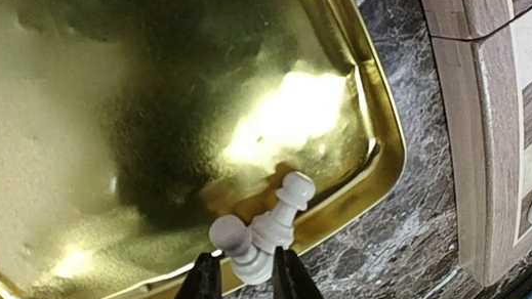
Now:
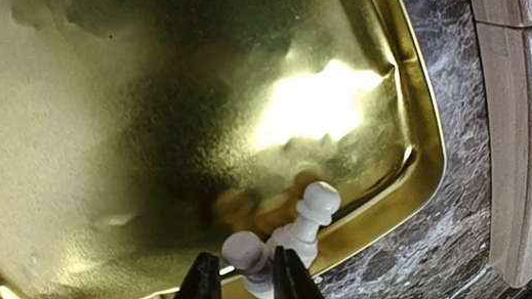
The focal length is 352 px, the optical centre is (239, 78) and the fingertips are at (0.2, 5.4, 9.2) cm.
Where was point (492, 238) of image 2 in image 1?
[460, 239]
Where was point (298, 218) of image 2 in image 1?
[278, 204]
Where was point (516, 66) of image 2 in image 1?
[467, 74]
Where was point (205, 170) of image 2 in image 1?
[187, 160]
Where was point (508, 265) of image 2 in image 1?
[477, 264]
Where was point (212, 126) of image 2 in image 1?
[193, 119]
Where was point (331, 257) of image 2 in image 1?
[306, 243]
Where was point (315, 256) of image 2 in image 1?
[292, 241]
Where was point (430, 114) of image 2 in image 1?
[389, 109]
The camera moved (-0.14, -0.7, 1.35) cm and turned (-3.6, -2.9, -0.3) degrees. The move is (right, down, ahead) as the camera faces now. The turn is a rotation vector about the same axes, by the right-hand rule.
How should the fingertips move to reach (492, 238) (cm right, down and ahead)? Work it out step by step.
Same point in image 1: (460, 239)
Lens distortion: too large to triangulate
Depth by eye ≈ 13.1 cm
Right of the camera ≈ 12.6 cm
Down from the camera ≈ 7.9 cm
From the fingertips = (right, down, depth) - fingertips = (12.6, 7.9, 13.1) - (0.2, 5.4, 9.2) = (12.4, 2.5, 3.9) cm
If I closed now, would that point be between the fingertips? no
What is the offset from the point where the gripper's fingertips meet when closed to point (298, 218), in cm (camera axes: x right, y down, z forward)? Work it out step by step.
Same point in image 1: (278, 204)
Lens distortion: small
With the camera's turn undone = (278, 204) rotated by (3.6, 2.9, 0.3) degrees = (295, 181)
Disparity in y = 181 - 218 = -37 px
Pixels from centre = 181 - 78 = 103 px
Depth = (focal length · move down - pixels from centre · move ahead) / disparity = (352 · (-0.7) - 103 · 1.35) / (-37) = (-246.4 - 139.05) / (-37) = -385.45 / (-37) = 10.4 cm
Right of the camera ≈ 1.9 cm
Down from the camera ≈ 4.4 cm
From the fingertips = (right, down, depth) - fingertips = (1.9, 4.4, 10.4) - (0.2, 5.4, 9.2) = (1.7, -1.0, 1.2) cm
If I closed now, would that point be between the fingertips? maybe
